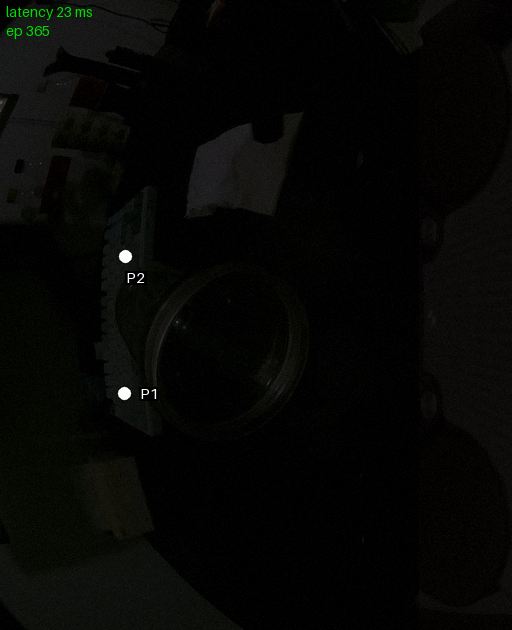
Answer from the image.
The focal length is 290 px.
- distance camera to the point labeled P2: 34.8 centimeters
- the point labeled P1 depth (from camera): 34.7 centimeters
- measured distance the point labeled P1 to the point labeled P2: 18.3 centimeters
